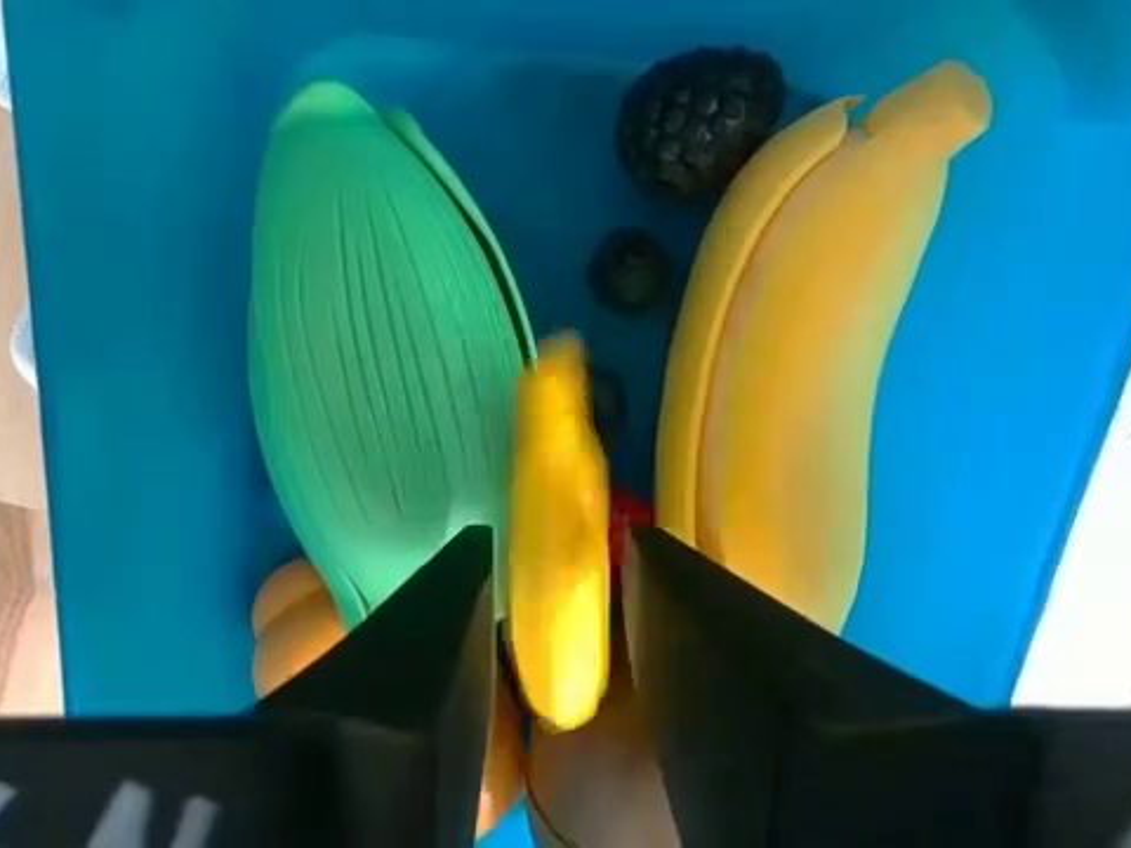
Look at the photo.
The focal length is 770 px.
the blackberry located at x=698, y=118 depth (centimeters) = 12.2
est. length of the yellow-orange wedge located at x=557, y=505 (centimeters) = 5.7
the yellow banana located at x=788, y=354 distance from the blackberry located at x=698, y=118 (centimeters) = 4.0
